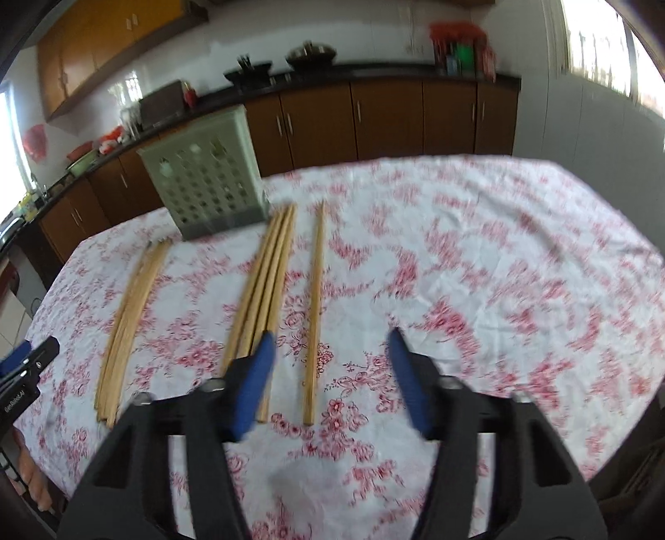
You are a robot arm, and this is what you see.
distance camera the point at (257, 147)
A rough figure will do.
1.24 meters
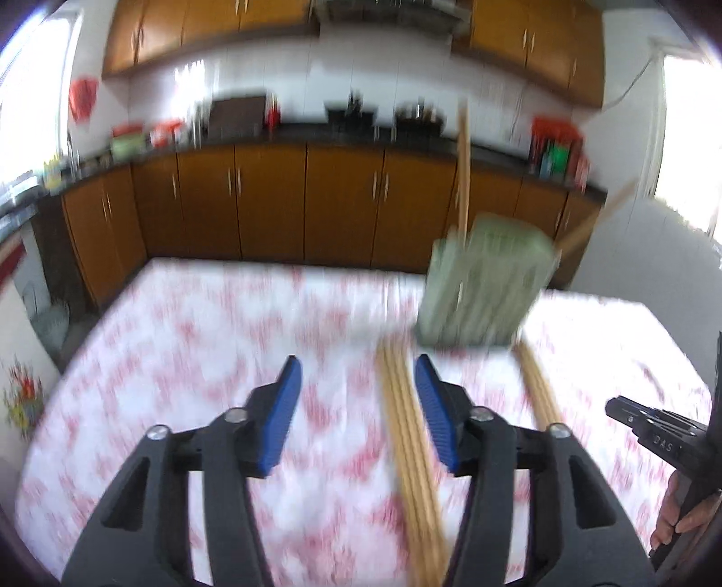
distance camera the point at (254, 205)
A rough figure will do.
1.29 meters
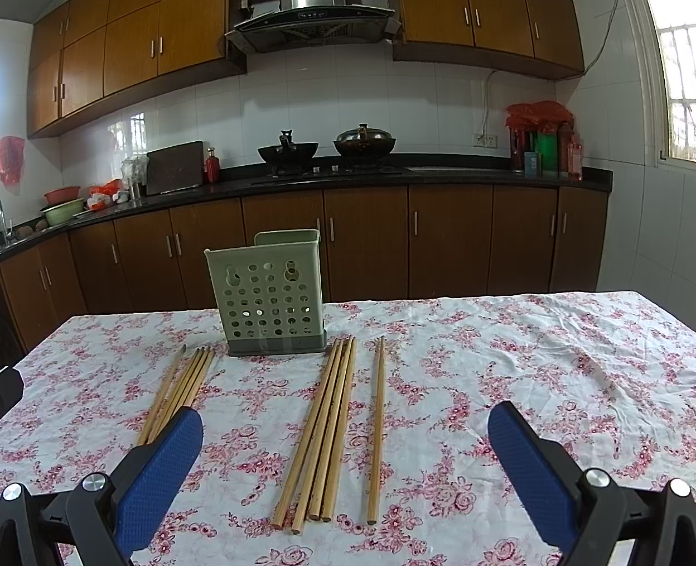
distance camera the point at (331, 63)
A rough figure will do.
1.70 meters
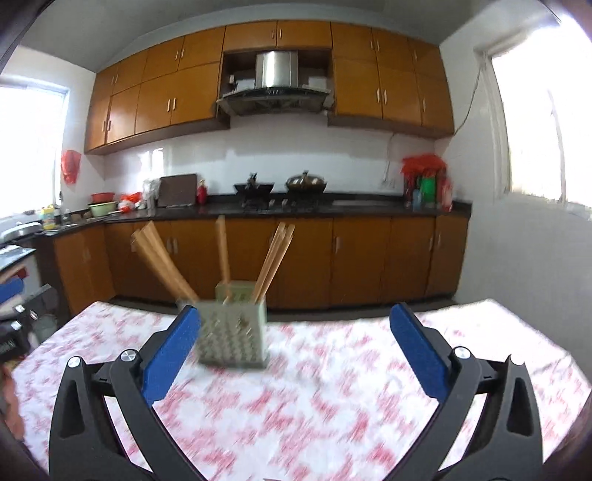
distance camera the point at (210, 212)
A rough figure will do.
1.42 meters
